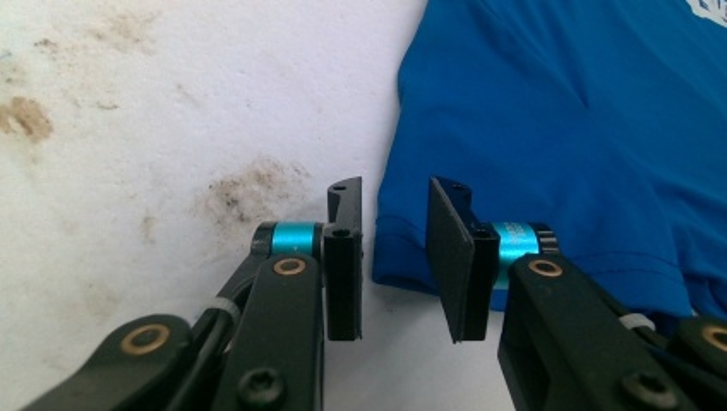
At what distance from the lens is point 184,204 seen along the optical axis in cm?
10.6

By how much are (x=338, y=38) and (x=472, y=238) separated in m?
0.111

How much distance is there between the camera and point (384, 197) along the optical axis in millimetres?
118

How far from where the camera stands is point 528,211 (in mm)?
128

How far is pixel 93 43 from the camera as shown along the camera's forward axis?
12.0 centimetres

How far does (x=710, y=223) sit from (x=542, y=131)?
0.084 meters

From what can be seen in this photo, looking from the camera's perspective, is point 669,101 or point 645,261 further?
point 669,101

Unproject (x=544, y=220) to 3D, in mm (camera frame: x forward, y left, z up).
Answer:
(128, -62, -5)

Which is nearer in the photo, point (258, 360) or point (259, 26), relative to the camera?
point (258, 360)

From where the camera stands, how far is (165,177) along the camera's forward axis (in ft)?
0.353

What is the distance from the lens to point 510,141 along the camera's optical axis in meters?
0.149

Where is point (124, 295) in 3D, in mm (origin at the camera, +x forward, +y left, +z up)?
(92, 60, -22)

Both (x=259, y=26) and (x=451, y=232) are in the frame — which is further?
(x=259, y=26)

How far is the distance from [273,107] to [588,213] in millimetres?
120

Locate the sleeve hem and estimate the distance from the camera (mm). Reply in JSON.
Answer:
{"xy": [398, 257], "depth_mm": 104}

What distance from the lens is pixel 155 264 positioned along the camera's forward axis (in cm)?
9.7

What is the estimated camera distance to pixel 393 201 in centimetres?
11.5

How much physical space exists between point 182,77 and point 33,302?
0.253 ft
